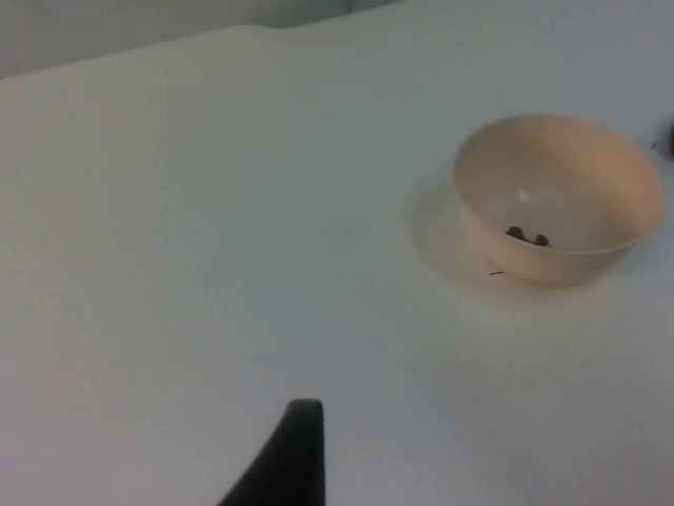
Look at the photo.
Q: Depth estimate for the bowl at 573,169, please. Answer in millimetres. Return JSON.
A: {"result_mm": 523}
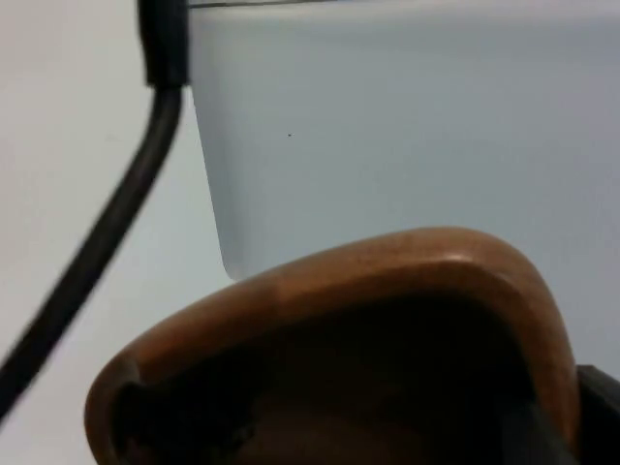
Q: Depth estimate for the spot at pixel 241,325, please. Answer in millimetres. Return JSON.
A: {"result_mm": 104}
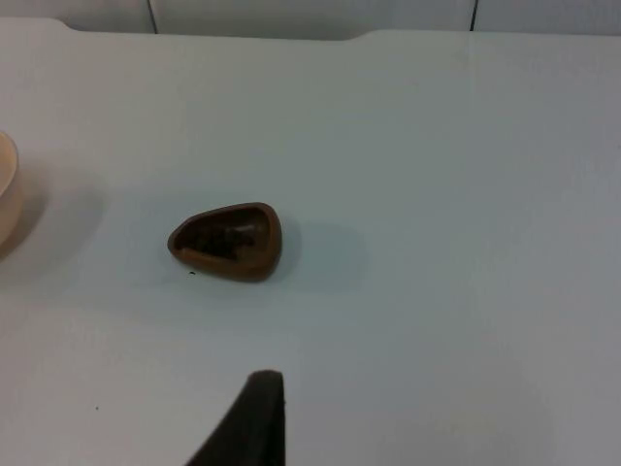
Q: Depth estimate for the spot at pixel 452,421, please. Answer in millimetres. Return JSON.
A: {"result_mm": 398}
